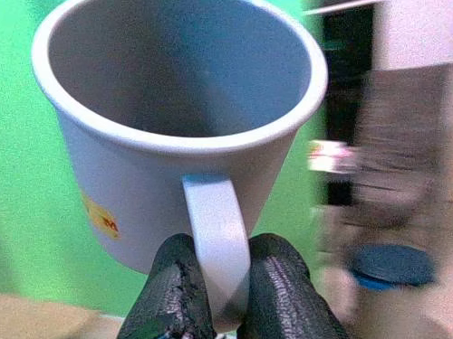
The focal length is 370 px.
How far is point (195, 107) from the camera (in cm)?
15.7
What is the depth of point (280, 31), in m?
0.114
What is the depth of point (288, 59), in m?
0.114
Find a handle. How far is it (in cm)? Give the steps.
Location: (218, 230)
Endpoints: (207, 173), (237, 326)
Size in the image = sqrt((237 - 207)^2 + (326 - 173)^2) = 156 px
True size: about 3.5 cm
Distance = focal length * true size / size in the image = 370 * 3.5 / 156 = 8.3 cm
